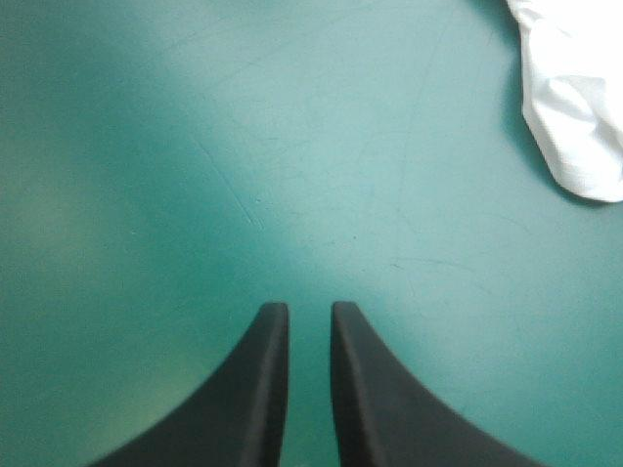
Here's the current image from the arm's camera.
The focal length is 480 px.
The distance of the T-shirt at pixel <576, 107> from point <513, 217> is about 7.6cm.
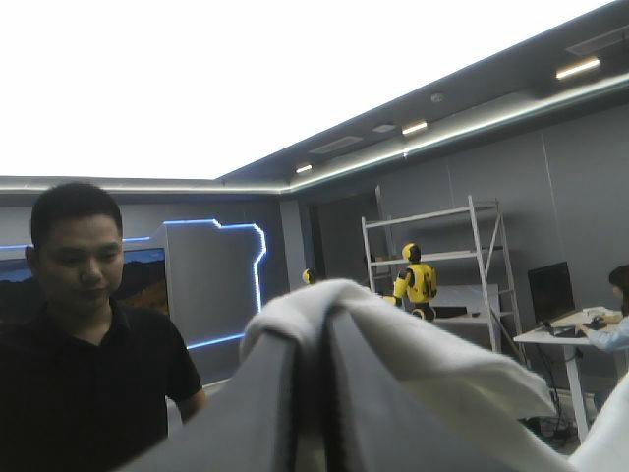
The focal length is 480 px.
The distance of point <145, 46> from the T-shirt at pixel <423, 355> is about 246.2cm.
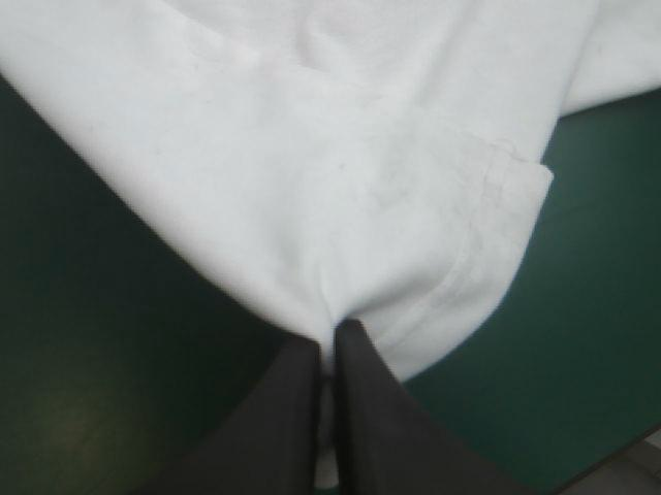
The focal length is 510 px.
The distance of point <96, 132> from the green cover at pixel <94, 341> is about 8.0cm.
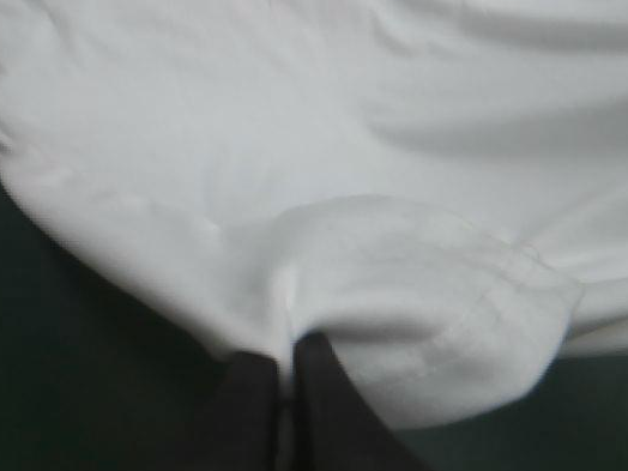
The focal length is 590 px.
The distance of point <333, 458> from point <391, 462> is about 0.7cm.
